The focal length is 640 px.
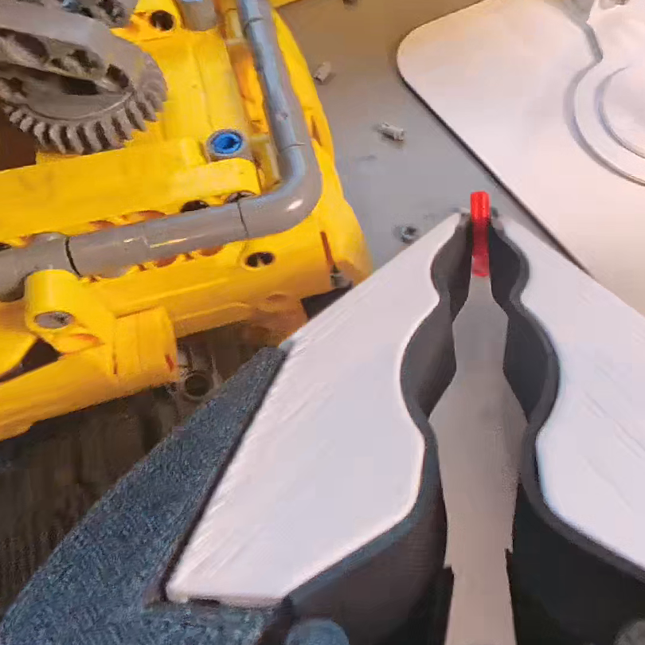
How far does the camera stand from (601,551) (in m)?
0.063

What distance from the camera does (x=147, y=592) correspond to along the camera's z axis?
72mm

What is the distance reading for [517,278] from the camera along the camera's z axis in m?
0.111

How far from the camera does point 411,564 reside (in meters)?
0.071

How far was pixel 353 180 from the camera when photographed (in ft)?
0.886

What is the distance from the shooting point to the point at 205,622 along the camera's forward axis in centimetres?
6.8

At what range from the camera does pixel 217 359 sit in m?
0.161
